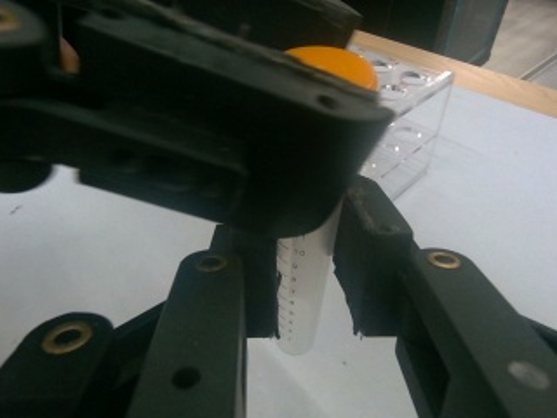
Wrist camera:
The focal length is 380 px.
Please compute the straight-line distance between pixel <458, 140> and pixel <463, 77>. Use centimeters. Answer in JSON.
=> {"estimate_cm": 16.4}
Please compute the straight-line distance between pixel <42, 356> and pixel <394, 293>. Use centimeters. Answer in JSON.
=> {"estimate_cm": 6.2}
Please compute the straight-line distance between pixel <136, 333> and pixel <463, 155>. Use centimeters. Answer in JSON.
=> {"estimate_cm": 27.7}
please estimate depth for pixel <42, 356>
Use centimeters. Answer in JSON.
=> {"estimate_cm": 5.2}
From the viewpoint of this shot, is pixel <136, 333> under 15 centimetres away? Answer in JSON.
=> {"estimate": true}
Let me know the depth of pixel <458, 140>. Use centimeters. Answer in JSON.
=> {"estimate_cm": 29.5}
